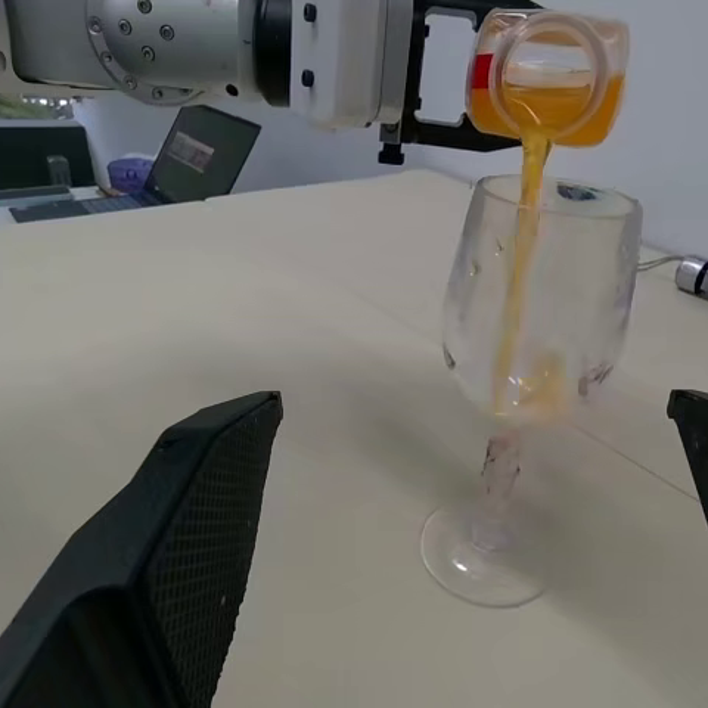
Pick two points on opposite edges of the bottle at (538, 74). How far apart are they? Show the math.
True span ≈ 5.2 cm
Opposite edges: (470, 64), (623, 87)
Span in the image = sqrt((623 - 470)^2 + (87 - 64)^2) = 155 px
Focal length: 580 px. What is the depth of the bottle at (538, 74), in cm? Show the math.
Distance from the camera = focal length * true span / span in the image = 580 * 5.2 / 155 = 19.5 cm
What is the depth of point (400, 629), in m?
0.24
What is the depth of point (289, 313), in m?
0.48
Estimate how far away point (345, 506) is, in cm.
29.7
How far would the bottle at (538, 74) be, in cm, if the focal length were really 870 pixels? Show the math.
Distance from the camera = focal length * true span / span in the image = 870 * 5.2 / 155 = 29.2 cm
